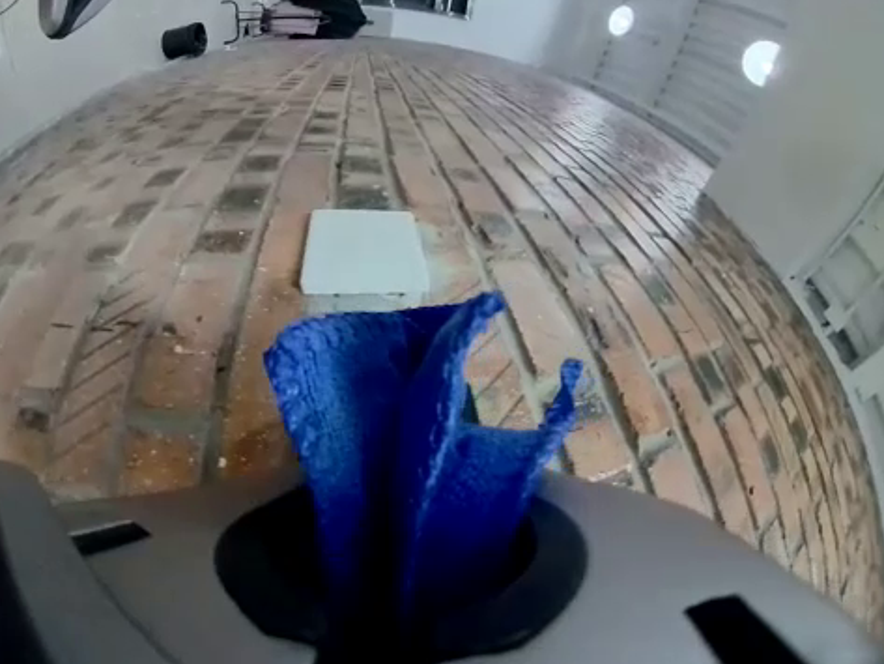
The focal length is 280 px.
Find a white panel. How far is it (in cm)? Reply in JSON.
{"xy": [367, 255], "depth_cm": 20.1}
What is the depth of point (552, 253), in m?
0.255
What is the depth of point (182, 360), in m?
0.138
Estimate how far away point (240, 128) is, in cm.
35.0
